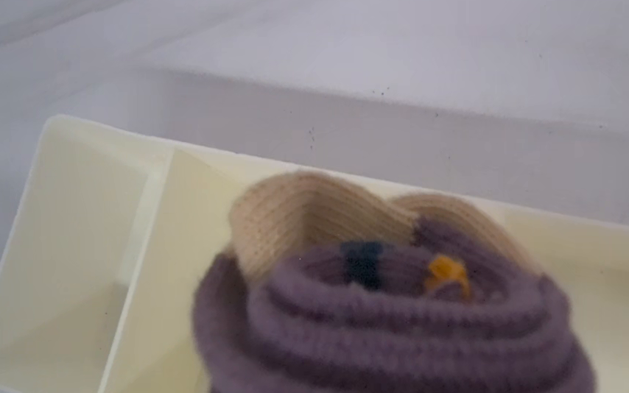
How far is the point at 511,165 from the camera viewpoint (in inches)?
9.32

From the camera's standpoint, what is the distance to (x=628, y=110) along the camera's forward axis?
0.221 m

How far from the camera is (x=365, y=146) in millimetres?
271

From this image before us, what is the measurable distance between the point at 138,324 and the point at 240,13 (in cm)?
19.0

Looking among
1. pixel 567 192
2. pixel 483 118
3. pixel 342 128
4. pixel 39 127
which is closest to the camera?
pixel 567 192

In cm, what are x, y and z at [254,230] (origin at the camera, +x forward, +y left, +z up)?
(8.5, 0.9, -0.6)

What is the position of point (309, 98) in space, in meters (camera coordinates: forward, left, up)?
(0.293, 0.000, 0.051)

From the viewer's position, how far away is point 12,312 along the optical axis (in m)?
0.255

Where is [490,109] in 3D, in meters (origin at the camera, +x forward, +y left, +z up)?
(0.249, -0.091, 0.042)

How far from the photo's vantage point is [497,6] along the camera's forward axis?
0.263 metres

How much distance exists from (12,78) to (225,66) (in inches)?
6.61

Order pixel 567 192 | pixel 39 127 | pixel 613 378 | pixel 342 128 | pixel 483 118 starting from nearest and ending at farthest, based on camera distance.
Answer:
pixel 613 378 < pixel 567 192 < pixel 483 118 < pixel 342 128 < pixel 39 127

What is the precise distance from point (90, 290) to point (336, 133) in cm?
15.8

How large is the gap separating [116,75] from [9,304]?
0.517ft

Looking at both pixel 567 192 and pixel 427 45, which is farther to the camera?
pixel 427 45

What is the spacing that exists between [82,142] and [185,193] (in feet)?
0.216

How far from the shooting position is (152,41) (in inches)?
13.82

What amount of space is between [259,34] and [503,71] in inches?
5.81

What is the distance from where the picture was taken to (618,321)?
197 millimetres

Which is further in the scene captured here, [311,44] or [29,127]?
[29,127]

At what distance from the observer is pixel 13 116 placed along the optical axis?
15.03 inches

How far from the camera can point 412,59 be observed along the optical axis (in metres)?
0.274

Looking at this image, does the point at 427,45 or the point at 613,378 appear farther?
the point at 427,45
